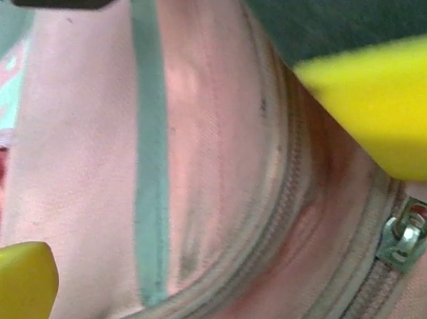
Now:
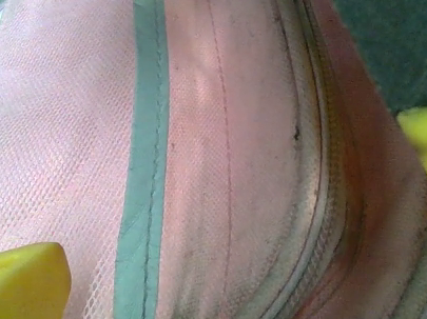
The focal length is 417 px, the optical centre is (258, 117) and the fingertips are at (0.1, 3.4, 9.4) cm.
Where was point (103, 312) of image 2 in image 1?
[131, 263]
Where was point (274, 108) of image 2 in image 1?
[248, 87]
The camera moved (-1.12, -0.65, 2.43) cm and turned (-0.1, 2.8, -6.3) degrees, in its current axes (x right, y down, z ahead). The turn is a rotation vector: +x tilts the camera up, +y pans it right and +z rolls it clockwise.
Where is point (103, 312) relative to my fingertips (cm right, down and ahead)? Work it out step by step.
In image 1: (131, 263)
Lens distortion: small
Corrected for the turn = (131, 263) rotated by (0.1, -2.8, 6.3) degrees = (93, 249)
Shift in y = 249 - 312 = -63 px
Pixels from centre = 249 - 117 = 132 px
Depth = (focal length * move down - pixels from centre * move ahead) / shift = (417 * (-0.65) - 132 * 2.43) / (-63) = (-271.05 - 320.76) / (-63) = -591.81 / (-63) = 9.4 cm
Right of the camera = (x - centre x) * depth / focal length = (103 - 258) * 9.4 / 417 = -3.5 cm
Down from the camera = (y - centre y) * depth / focal length = (312 - 117) * 9.4 / 417 = 4.4 cm
From the fingertips = (right, down, depth) - fingertips = (-3.5, 4.4, 9.4) - (0.1, 3.4, 9.4) = (-3.6, 1.0, 0.0) cm
Between the fingers? maybe
